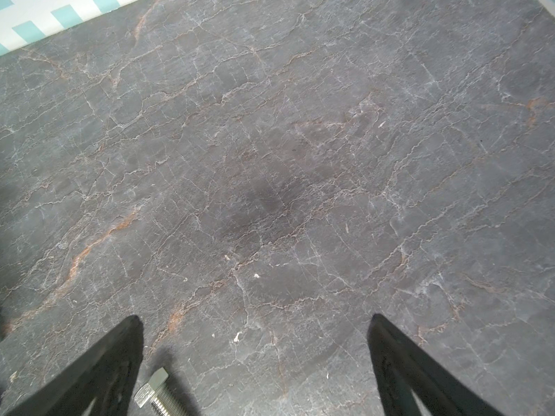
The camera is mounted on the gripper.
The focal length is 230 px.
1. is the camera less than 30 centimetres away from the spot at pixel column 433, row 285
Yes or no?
yes
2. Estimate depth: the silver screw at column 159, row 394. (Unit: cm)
17
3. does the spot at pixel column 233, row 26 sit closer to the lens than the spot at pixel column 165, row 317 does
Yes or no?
no
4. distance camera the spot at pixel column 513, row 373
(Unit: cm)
18
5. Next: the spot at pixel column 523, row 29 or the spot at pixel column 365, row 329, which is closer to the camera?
spot at pixel column 365, row 329
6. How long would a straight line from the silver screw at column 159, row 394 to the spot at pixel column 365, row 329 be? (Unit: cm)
16
